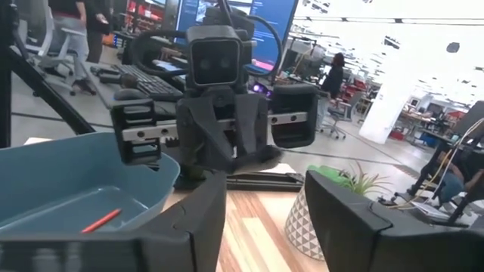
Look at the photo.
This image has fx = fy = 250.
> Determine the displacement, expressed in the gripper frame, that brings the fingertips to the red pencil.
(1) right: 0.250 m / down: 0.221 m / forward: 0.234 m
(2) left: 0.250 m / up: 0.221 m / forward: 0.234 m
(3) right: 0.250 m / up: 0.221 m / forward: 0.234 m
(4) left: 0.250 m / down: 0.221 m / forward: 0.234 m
(4) left: 0.250 m / down: 0.221 m / forward: 0.234 m
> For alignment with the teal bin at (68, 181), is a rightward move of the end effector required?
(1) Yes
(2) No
(2) No
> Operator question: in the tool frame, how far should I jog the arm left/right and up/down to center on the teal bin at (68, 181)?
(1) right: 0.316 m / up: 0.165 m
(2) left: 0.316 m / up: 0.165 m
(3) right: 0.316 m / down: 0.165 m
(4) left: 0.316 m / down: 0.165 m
(4) left: 0.316 m / down: 0.165 m
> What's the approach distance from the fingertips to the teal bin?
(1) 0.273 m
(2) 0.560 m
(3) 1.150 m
(1) 0.273 m
